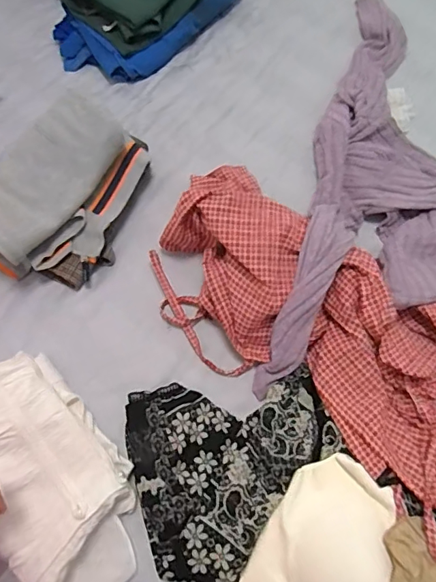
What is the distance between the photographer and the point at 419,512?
60.0 centimetres

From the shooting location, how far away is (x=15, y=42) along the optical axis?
883 mm

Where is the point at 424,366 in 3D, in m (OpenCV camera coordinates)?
(0.270, 0.095, 0.654)

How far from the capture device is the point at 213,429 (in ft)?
2.11

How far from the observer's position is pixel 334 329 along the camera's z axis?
666 millimetres

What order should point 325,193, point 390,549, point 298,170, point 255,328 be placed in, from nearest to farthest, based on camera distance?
point 390,549
point 255,328
point 325,193
point 298,170

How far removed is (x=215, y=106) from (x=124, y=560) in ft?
2.29

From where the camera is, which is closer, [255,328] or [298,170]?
[255,328]

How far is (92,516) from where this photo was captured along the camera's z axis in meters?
0.57

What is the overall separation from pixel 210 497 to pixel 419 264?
1.404ft

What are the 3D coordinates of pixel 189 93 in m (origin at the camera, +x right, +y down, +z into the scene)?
(-0.054, -0.368, 0.861)

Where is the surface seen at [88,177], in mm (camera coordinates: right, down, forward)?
(-191, -169, 690)

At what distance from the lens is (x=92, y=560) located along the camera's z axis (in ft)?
1.98

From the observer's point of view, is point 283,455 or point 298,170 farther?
point 298,170

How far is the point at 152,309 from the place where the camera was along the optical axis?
723 mm

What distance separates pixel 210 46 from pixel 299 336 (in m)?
0.61

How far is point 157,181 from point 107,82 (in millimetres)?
240

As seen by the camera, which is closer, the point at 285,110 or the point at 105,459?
the point at 105,459

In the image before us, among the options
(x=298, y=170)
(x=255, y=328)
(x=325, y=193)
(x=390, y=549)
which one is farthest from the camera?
(x=298, y=170)

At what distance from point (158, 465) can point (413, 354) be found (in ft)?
1.17

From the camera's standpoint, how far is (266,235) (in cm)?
62.1

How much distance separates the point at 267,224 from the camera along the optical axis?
62.3cm

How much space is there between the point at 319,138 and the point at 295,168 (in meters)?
0.06
